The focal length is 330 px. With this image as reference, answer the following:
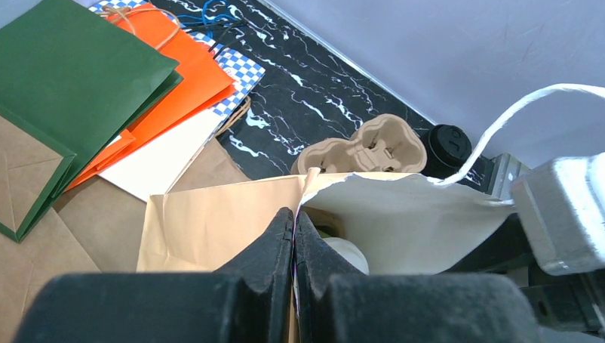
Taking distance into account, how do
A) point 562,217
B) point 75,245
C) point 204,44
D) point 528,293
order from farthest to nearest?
point 204,44, point 75,245, point 528,293, point 562,217

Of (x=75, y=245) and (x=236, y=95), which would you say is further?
(x=236, y=95)

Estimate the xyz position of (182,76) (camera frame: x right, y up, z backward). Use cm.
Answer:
(-16.2, 12.8, -44.0)

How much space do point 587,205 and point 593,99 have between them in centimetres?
59.0

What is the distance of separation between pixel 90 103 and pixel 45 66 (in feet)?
0.25

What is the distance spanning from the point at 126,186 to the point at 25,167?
9.6 cm

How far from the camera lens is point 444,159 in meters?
0.56

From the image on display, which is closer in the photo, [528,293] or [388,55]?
[528,293]

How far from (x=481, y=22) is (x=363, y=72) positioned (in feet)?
0.71

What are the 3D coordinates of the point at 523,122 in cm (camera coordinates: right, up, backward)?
(42.5, 9.5, -62.6)

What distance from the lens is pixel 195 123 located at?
16.97 inches

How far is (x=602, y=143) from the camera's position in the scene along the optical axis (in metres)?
0.59

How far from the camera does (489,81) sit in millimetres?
599

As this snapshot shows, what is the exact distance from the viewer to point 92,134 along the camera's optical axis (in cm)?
36.2

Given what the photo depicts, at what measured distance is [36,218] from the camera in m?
0.33

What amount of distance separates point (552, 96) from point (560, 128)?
0.249 ft

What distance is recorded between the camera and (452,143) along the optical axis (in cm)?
56.6

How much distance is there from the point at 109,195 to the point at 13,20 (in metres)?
0.26

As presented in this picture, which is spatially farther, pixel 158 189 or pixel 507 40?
pixel 507 40

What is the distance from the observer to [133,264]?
355 millimetres

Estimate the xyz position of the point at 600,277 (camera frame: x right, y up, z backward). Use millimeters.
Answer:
(137, -49, -149)

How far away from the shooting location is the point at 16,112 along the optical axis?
35.6 centimetres

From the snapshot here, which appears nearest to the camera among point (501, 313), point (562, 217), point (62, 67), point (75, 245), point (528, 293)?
point (501, 313)
